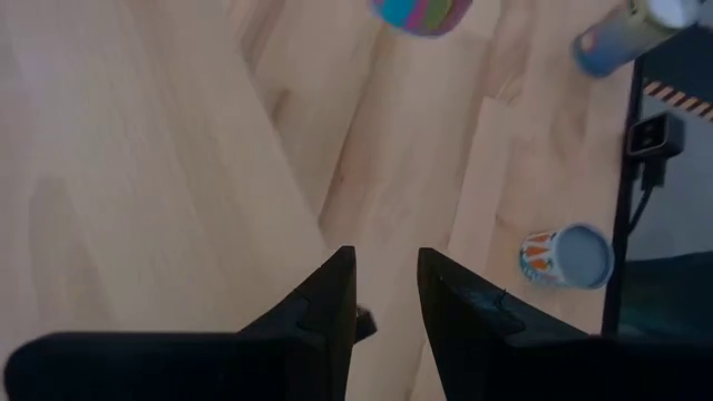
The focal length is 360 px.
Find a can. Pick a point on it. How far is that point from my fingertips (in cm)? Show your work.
Where the fingertips would meet: at (392, 266), depth ≈ 11.0 cm
Can: at (568, 254), depth ≈ 35.7 cm
Forward = object depth − fingertip depth = 35.7 − 11.0 = 24.7 cm
Right of the fingertips ≈ 19.9 cm
Down from the fingertips ≈ 3.2 cm
Total distance = √(forward² + right² + down²) = √(24.7² + 19.9² + 3.2²) = 31.9 cm
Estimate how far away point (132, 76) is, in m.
0.21
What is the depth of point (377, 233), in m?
0.37
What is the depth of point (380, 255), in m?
0.37
